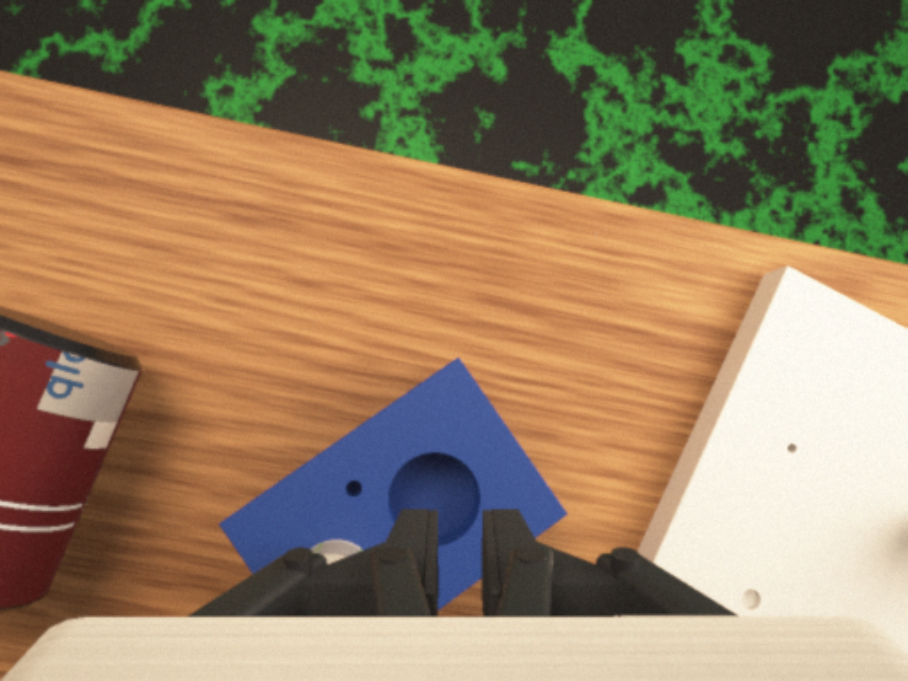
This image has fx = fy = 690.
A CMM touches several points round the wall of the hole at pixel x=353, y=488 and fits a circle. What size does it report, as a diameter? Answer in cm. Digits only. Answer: 0.6
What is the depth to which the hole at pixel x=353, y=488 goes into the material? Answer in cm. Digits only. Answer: 0.9
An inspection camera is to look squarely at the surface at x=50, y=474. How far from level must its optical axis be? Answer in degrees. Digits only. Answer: 36
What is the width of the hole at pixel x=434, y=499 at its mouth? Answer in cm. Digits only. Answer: 3.5
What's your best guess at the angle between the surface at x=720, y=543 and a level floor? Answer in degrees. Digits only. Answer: 0
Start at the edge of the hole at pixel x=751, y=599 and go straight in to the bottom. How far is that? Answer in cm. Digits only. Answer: 0.4
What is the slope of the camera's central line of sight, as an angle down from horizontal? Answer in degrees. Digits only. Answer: 83
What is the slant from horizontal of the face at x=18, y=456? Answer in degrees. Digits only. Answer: 33
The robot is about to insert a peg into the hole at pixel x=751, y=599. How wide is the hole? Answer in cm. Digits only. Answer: 1.0
